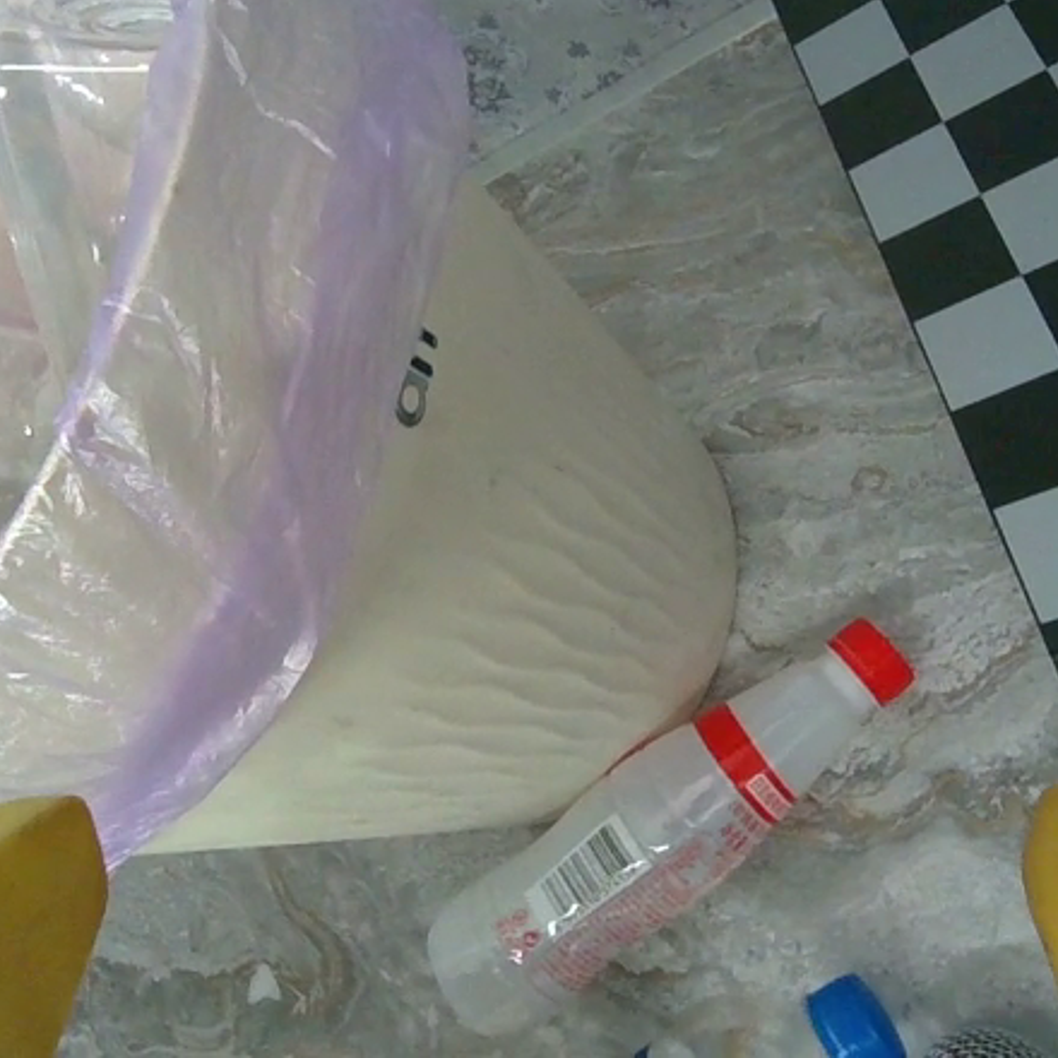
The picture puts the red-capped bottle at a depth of 0.32 meters.
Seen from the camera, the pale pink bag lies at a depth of 0.16 meters.
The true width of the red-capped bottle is 0.05 meters.
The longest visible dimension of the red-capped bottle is 0.21 meters.
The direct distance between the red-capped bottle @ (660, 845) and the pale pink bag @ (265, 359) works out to 0.24 meters.
